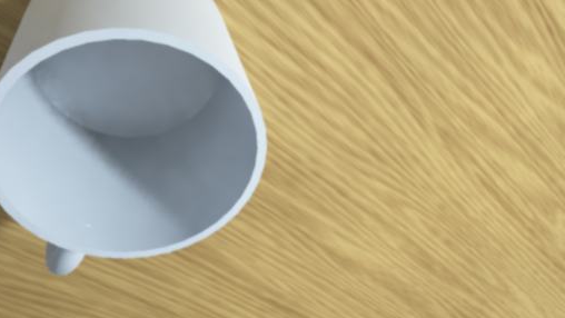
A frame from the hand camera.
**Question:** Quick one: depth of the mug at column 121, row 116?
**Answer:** That's 0.236 m.

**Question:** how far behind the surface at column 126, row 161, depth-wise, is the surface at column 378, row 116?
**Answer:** My estimate is 0.050 m.

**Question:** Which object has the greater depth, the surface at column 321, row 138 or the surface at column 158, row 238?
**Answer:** The surface at column 321, row 138 is the more distant one.

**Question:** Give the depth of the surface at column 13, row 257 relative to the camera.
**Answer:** Around 0.272 m.

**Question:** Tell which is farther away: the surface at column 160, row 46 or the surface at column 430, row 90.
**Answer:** The surface at column 430, row 90 sits farther back.

